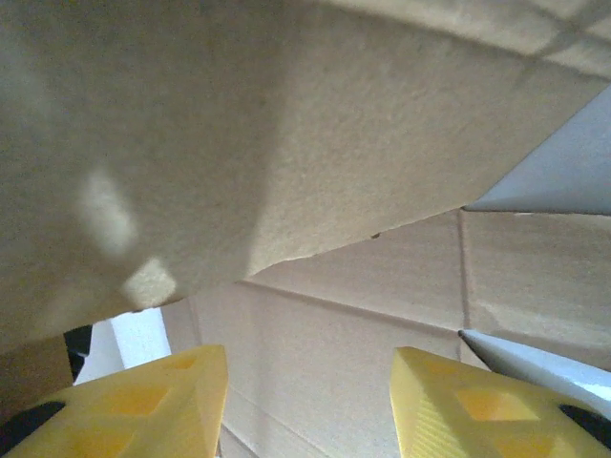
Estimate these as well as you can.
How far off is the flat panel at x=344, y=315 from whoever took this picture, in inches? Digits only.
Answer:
7.4
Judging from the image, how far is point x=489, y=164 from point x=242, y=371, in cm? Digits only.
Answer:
25.6
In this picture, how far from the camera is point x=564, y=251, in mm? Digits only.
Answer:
107
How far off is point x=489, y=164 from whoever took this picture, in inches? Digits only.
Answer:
4.0
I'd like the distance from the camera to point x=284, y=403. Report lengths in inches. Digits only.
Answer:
10.1
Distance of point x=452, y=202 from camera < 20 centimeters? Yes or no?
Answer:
yes
